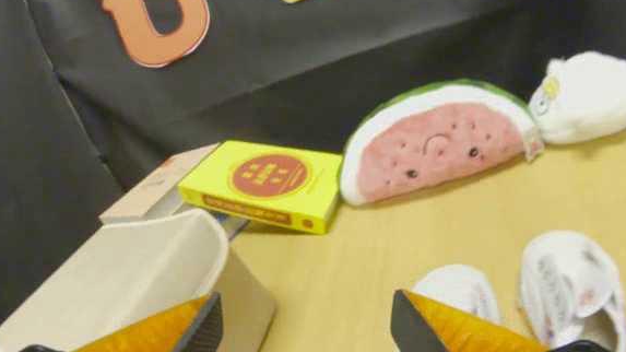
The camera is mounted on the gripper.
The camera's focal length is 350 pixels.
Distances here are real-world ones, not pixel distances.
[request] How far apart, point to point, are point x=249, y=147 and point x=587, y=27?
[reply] 0.816 m
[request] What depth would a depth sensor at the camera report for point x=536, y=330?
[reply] 0.215 m
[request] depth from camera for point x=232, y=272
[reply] 0.328 m
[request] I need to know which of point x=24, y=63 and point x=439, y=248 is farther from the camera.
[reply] point x=24, y=63
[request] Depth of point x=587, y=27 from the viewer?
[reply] 0.541 m
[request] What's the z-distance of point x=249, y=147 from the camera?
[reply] 0.663 m
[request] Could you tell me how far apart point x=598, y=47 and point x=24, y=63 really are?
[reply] 1.623 m
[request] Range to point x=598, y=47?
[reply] 0.556 m
